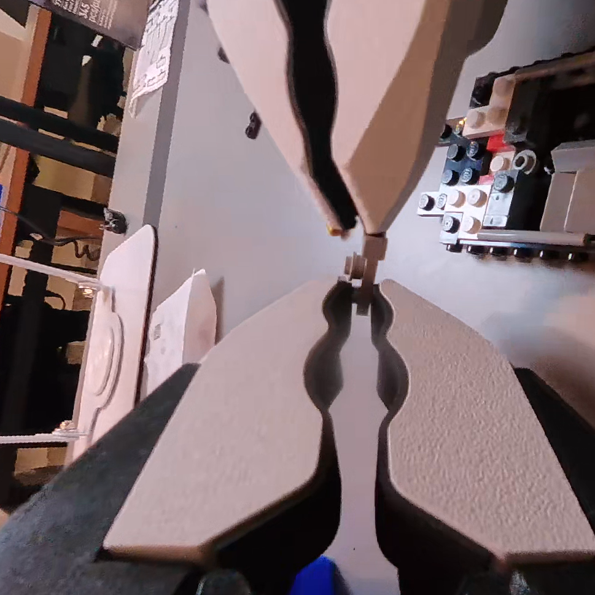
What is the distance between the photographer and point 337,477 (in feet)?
0.259

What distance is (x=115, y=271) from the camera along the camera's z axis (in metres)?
0.510

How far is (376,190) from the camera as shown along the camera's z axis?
110 mm

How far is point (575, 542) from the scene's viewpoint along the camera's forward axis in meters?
0.058

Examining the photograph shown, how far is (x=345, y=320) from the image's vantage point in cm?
12.1

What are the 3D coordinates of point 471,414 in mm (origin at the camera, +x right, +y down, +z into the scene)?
(30, 20, 79)

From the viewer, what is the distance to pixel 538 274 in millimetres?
131

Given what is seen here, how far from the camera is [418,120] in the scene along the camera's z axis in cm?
9.7

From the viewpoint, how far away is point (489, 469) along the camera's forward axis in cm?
6.9

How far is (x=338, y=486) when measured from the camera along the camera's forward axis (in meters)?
0.080

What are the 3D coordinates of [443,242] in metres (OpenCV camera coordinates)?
(0.047, -0.016, 0.150)
